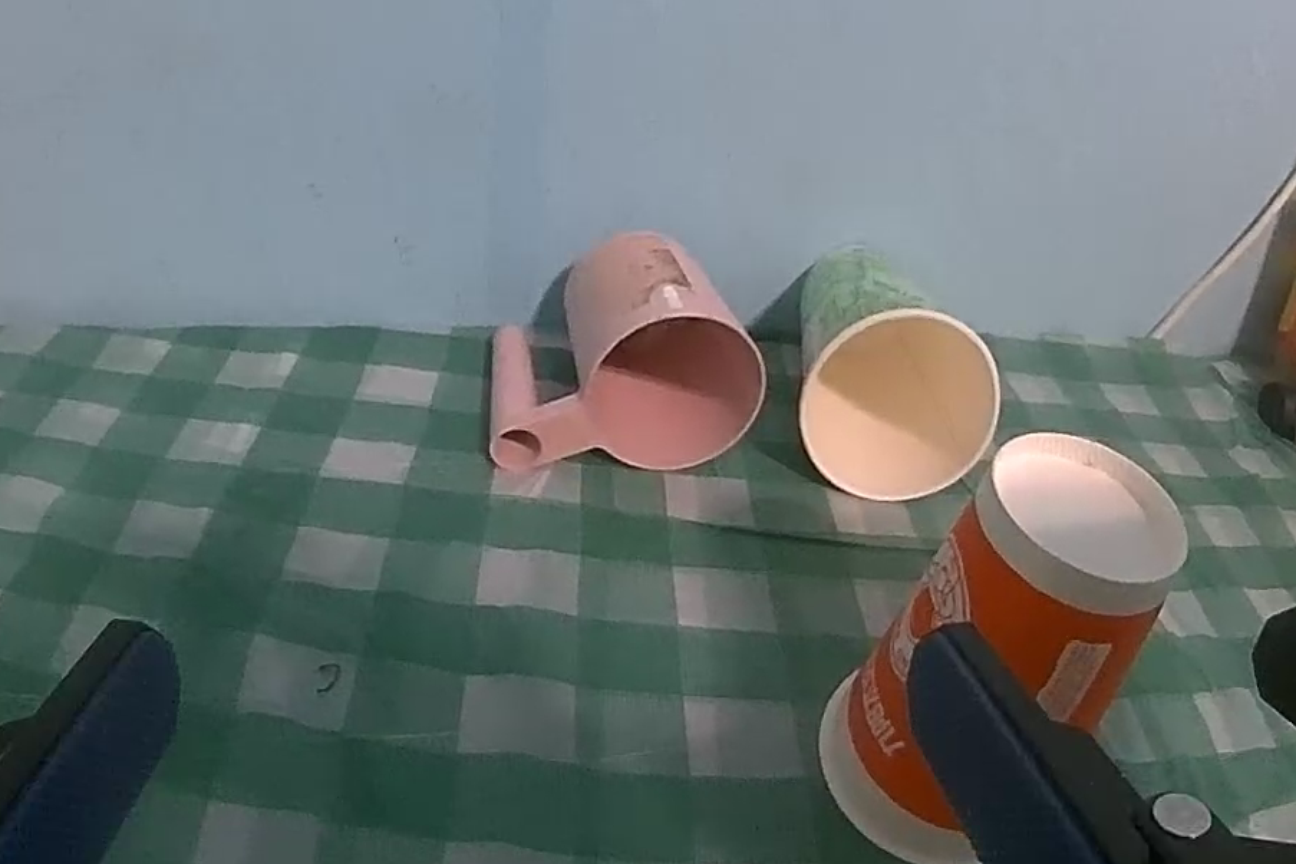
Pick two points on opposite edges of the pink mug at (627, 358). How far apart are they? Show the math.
Physical size ~ 10.2 cm
Edge pixels: (627, 233), (627, 462)
Size in pixels = 462 - 233 = 229 px
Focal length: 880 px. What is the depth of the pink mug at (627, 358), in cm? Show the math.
Distance = focal length * physical size / size in pixels = 880 * 10.2 / 229 = 39.2 cm
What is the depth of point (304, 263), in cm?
42.9
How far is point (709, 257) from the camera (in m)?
0.441
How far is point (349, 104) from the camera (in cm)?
38.9
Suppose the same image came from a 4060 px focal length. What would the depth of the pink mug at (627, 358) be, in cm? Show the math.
Distance = focal length * physical size / size in pixels = 4060 * 10.2 / 229 = 180.8 cm
